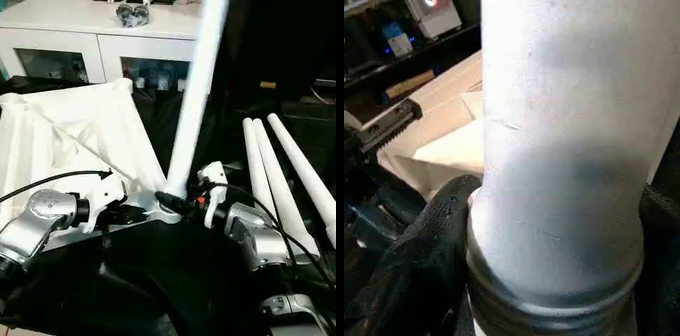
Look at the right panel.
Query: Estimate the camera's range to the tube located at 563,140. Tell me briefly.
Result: The tube located at 563,140 sits 2.1 in from the camera.
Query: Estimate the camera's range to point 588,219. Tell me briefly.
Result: Point 588,219 sits 2.4 in from the camera.
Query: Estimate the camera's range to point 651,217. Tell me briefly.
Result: Point 651,217 sits 3.0 in from the camera.
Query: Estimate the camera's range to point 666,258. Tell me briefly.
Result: Point 666,258 sits 2.6 in from the camera.
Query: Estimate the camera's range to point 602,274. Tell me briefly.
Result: Point 602,274 sits 2.6 in from the camera.
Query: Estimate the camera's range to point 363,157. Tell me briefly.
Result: Point 363,157 sits 7.7 in from the camera.
